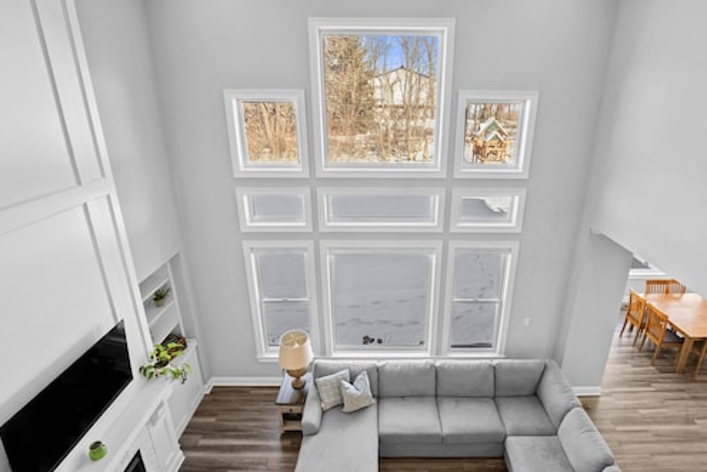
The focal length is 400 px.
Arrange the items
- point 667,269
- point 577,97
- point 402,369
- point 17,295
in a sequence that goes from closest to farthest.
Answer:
1. point 17,295
2. point 667,269
3. point 577,97
4. point 402,369

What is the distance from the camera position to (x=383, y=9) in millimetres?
4129

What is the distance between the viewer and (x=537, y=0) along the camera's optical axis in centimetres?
399

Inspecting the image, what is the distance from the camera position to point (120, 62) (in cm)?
393

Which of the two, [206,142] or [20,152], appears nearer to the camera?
[20,152]

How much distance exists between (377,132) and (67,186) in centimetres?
301

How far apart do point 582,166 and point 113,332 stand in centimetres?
507

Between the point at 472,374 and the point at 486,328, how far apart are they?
105 inches

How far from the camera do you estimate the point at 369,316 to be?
789 centimetres

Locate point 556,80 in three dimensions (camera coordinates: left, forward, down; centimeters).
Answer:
(-227, 423, -173)

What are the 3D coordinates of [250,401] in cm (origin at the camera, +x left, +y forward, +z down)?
(138, 569, 226)

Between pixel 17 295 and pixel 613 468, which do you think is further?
pixel 613 468

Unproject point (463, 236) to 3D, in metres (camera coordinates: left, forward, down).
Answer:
(-1.42, 5.00, 0.00)

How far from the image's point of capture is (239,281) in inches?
213

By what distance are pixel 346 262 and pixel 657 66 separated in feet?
28.0

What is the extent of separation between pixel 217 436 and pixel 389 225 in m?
3.36

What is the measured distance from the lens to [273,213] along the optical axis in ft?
17.2

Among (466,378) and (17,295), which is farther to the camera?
(466,378)

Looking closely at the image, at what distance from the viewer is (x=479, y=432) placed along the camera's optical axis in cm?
450

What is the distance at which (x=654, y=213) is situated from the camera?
346 cm

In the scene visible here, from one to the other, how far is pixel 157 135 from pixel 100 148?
130 cm

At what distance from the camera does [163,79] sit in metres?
4.55

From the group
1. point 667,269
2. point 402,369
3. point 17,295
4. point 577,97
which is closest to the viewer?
point 17,295
